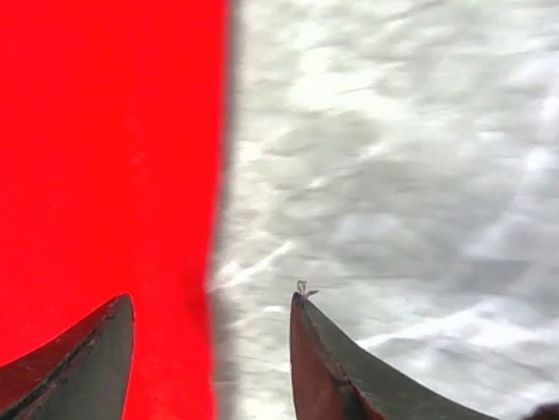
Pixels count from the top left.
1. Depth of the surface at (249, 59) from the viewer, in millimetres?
It's about 165 millimetres away.
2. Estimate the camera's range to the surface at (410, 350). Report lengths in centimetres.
I'd say 20.3 centimetres.
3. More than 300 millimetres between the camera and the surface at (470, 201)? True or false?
False.
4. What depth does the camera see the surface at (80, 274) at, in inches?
I'd estimate 8.1 inches.
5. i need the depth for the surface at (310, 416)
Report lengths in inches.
Maybe 4.3 inches.
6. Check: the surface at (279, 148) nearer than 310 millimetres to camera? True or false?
True.
